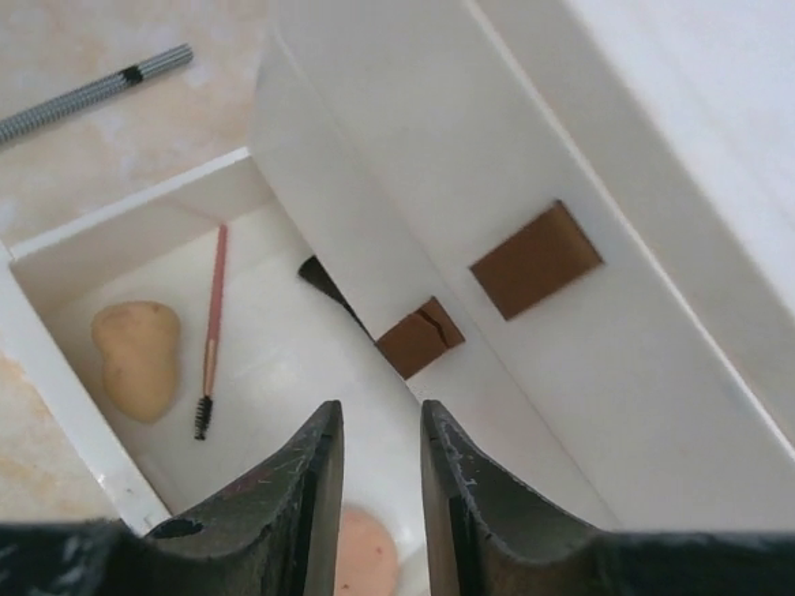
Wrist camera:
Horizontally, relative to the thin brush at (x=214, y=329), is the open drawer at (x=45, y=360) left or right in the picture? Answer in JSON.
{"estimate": "left"}
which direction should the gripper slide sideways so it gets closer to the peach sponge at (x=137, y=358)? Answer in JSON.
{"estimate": "left"}
